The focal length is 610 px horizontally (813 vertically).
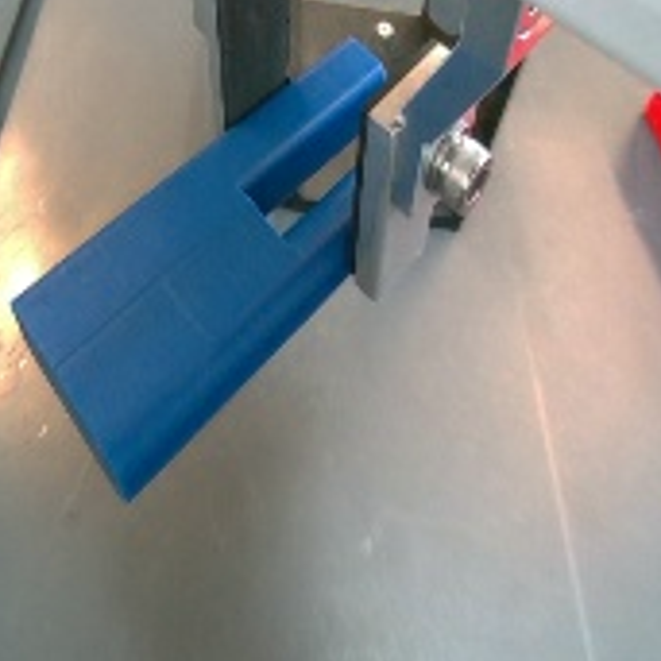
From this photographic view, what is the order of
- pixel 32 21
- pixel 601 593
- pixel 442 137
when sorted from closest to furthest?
pixel 442 137 < pixel 601 593 < pixel 32 21

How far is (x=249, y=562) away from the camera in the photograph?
206mm

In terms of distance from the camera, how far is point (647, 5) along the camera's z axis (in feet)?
0.20

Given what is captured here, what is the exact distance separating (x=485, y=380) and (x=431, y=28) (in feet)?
0.54

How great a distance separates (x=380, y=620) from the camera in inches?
8.12

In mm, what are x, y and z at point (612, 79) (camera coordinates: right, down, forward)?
(169, -114, 370)

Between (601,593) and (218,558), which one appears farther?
(601,593)

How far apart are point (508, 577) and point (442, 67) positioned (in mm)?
154

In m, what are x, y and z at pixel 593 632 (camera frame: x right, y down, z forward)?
(0.091, 0.079, 0.218)

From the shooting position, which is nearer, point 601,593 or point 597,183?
point 601,593

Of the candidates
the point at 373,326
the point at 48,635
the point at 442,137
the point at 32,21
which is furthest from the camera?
the point at 32,21

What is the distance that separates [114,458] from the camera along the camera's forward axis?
0.381ft

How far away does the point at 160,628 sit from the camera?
0.19 m

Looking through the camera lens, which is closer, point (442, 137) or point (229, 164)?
point (442, 137)

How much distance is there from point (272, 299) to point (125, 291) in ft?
0.11

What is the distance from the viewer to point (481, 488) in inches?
9.23

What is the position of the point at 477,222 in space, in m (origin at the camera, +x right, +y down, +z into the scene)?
(0.071, -0.040, 0.297)

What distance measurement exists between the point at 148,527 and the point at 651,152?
0.999ft

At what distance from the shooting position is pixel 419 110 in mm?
118

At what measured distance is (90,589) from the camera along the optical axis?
0.19 m

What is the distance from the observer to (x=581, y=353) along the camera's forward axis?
27.2cm

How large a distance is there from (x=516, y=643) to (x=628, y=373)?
0.366ft
